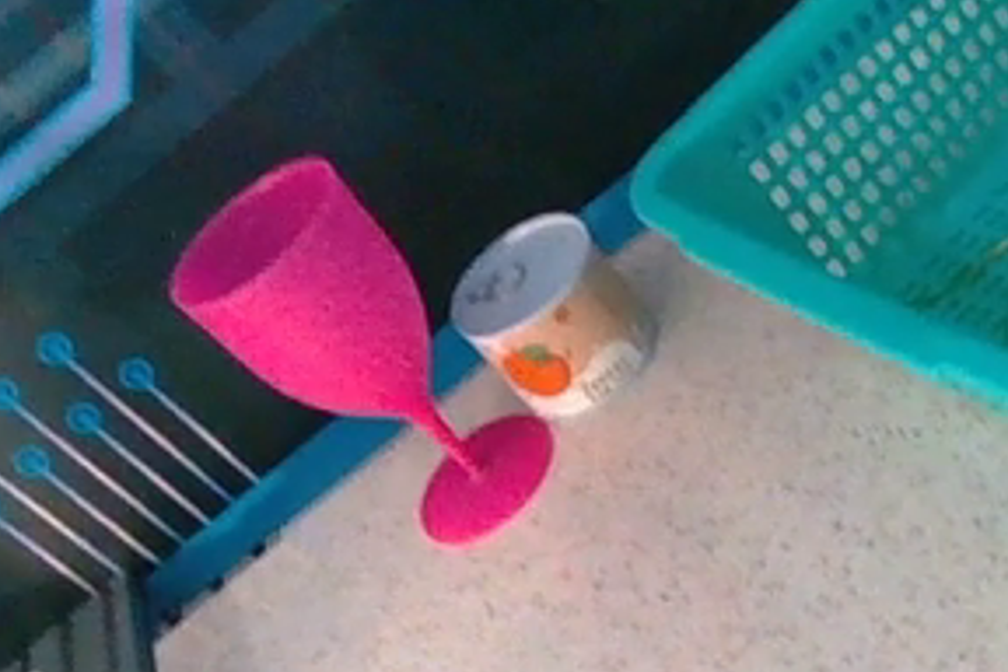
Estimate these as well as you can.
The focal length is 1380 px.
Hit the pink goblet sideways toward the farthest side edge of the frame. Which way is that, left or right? Right
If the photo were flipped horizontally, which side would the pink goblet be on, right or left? Right
